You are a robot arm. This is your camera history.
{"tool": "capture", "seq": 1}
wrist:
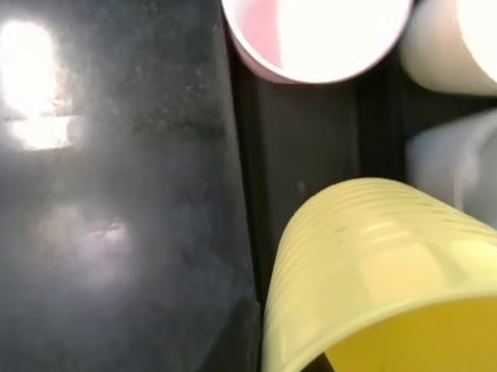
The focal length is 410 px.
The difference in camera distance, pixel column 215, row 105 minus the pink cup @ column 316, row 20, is 6.9cm.
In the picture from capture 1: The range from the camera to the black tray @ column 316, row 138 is 26.0cm.
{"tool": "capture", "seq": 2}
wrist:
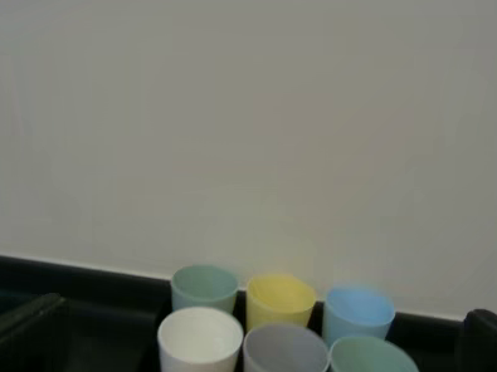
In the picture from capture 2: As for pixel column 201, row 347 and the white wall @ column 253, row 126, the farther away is the white wall @ column 253, row 126.
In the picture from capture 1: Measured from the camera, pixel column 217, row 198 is 25.6cm away.
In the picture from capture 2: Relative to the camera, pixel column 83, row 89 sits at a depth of 48.2cm.
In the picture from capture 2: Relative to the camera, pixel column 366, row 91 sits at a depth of 43.6cm.
